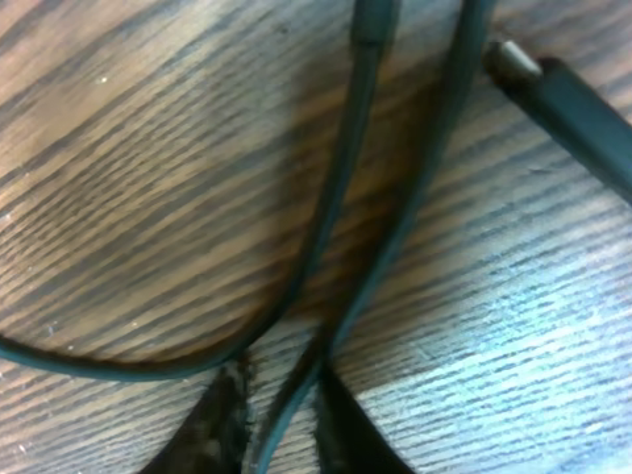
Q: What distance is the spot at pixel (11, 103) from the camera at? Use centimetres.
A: Estimated at 7.9 cm.
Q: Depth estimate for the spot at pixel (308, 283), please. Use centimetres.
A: About 8.7 cm.
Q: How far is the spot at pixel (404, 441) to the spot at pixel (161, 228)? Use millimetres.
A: roughly 74 mm
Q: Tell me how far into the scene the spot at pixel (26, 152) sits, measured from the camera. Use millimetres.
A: It's roughly 83 mm from the lens.
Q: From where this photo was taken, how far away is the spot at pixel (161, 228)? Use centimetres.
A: Its depth is about 8.6 cm.
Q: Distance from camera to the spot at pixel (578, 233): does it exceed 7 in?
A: no
